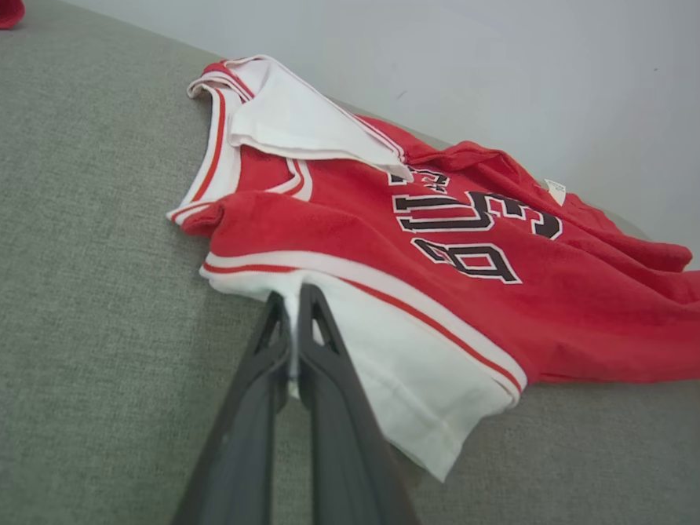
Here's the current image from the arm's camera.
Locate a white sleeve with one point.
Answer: column 407, row 365
